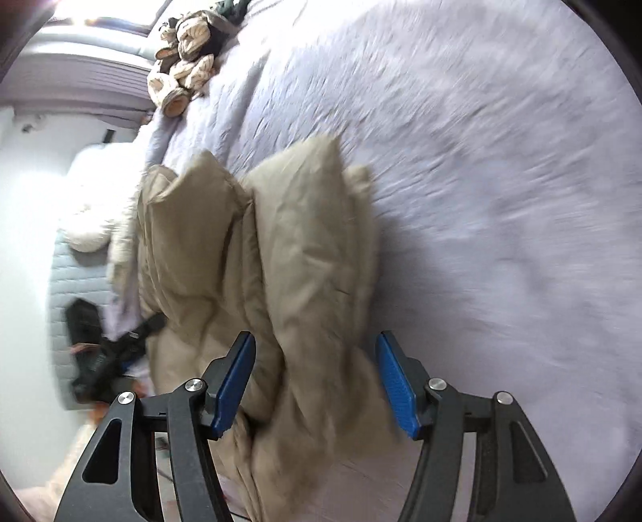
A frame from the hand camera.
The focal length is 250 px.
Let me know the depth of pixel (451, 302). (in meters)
0.152 m
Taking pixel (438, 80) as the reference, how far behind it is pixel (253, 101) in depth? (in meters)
0.193 m
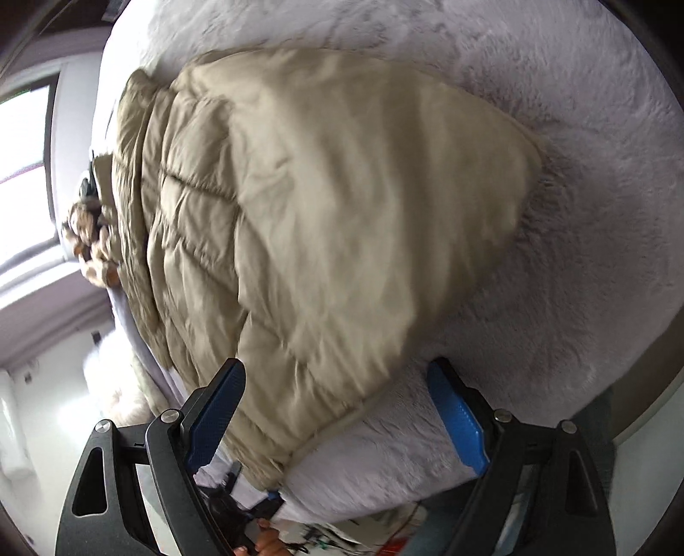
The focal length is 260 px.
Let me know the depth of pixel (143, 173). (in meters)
0.209 m
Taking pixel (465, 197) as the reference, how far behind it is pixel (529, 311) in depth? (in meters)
0.029 m
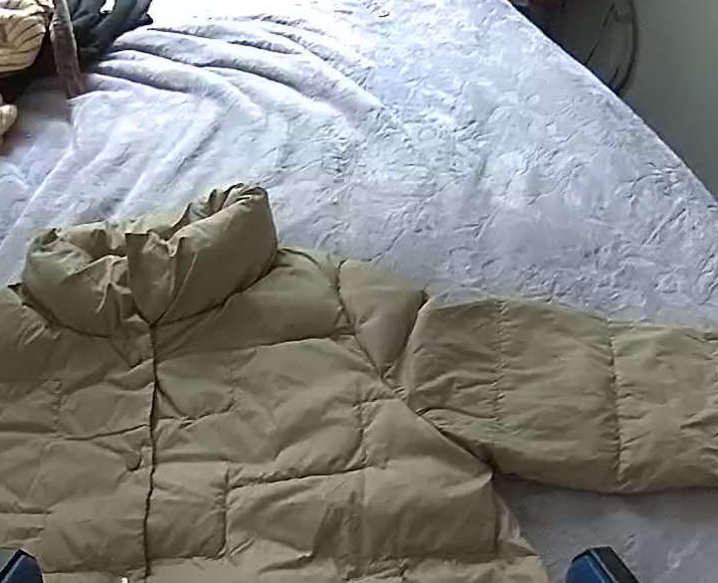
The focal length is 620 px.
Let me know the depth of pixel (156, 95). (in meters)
0.843 m
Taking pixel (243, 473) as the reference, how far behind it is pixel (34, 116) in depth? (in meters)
0.403 m
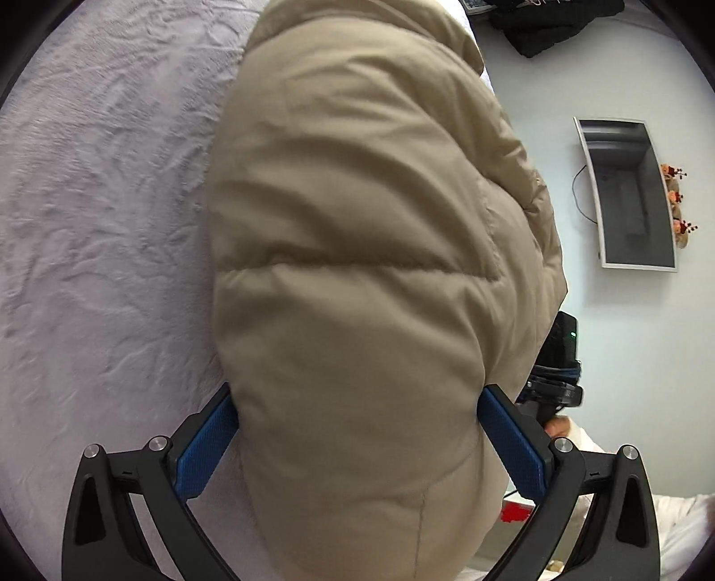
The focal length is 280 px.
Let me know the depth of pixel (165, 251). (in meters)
0.103 m
